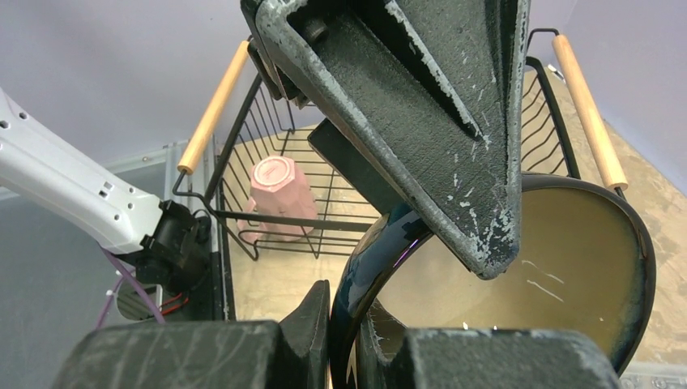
**What's the depth of point <387, 104> in this frame?**
8.5 cm

**Which is nearer in depth, point <635, 28> or point <469, 25>?**
Point <469, 25>

**Tell me how far into the scene point <616, 23> sits, measured from the camera.**
59.9 cm

